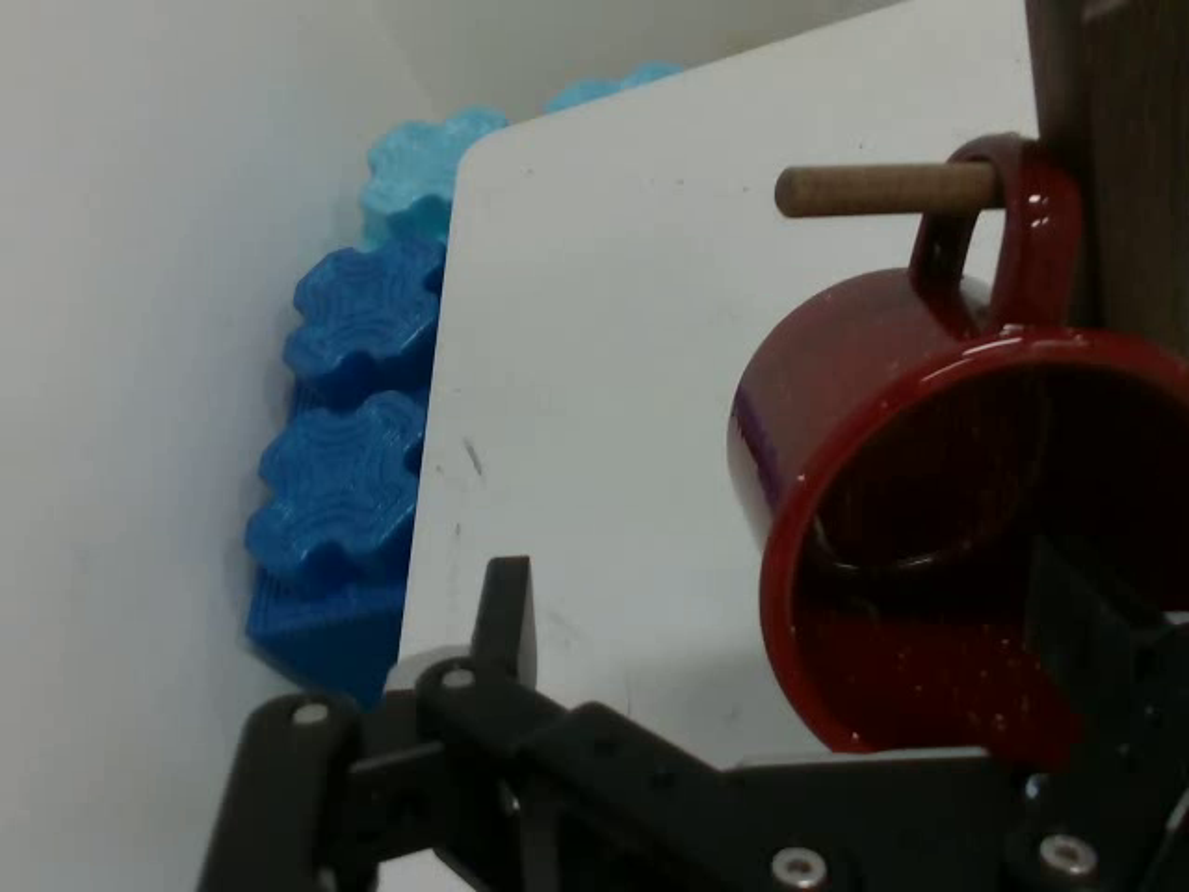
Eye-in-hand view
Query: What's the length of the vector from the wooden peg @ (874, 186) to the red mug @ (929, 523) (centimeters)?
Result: 11.0 centimeters
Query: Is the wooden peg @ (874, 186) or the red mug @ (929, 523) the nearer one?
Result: the wooden peg
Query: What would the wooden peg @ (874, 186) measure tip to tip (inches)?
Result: 1.8 inches
